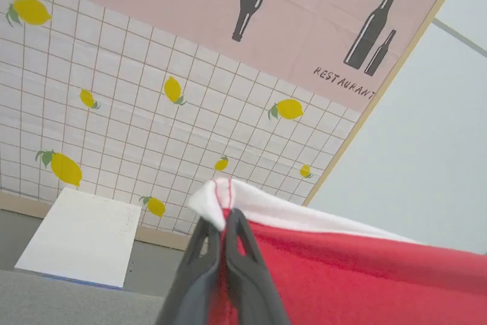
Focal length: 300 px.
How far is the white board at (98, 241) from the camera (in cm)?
69.5
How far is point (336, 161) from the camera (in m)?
0.820
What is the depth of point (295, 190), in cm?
87.0
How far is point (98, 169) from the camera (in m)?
0.798
